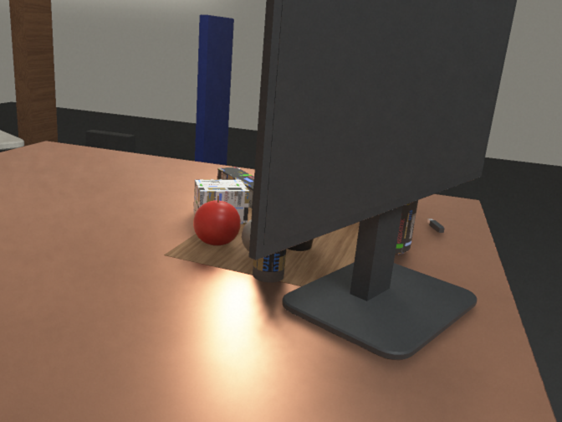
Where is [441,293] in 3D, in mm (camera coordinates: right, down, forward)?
(206, 106, 707)

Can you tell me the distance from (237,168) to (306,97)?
2.262 feet

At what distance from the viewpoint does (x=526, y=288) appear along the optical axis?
7.754ft

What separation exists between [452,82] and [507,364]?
328 mm

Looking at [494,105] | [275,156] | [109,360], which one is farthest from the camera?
[494,105]

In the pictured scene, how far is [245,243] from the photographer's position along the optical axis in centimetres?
77.9

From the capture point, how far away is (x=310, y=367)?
1.775ft

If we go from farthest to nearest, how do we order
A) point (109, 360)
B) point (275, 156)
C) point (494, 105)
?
point (494, 105) → point (109, 360) → point (275, 156)

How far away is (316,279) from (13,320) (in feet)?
1.240

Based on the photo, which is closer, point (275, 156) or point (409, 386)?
point (275, 156)

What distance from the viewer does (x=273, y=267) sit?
70.9 cm

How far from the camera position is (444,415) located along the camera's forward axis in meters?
0.490

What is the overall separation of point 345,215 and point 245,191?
37.4 cm

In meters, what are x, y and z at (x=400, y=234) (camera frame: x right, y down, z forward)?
(0.180, 0.035, 0.830)

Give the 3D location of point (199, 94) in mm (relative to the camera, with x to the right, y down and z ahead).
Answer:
(-361, -516, 2370)

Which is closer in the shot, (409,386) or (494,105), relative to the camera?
(409,386)

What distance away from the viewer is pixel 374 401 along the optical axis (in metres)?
0.499

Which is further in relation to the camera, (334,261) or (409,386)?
(334,261)

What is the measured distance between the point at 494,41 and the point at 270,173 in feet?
1.486

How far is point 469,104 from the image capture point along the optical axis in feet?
2.370

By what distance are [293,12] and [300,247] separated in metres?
0.462

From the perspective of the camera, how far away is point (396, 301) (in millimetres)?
674

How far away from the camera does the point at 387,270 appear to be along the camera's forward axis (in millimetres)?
689
